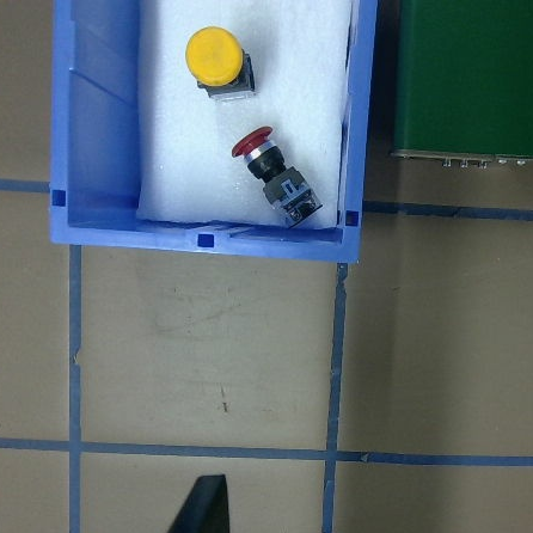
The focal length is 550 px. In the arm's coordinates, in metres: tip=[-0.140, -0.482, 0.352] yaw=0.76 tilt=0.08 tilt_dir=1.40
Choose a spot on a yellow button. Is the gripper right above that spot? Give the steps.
Yellow button: pixel (215, 53)
Spot straight below the gripper: (342, 325)
Error right in the picture ~ -0.087 m
Error up in the picture ~ 0.205 m
Picture right, in the arm's axes = (cos(yaw), sin(yaw)) = (cos(0.76), sin(0.76)) = (0.725, 0.689)
Picture up, in the arm's axes = (-sin(yaw), cos(yaw)) = (-0.689, 0.725)
Move = error right * picture right + error up * picture up = -0.087 * (0.725, 0.689) + 0.205 * (-0.689, 0.725) = (-0.204, 0.089) m
New position = tip + move = (-0.140, -0.482) + (-0.204, 0.089) = (-0.344, -0.393) m
Length of the move = sqrt((-0.204)**2 + 0.089**2) = 0.223 m
Lined up (within 0.02 m)? 0.223 >= 0.02, so no
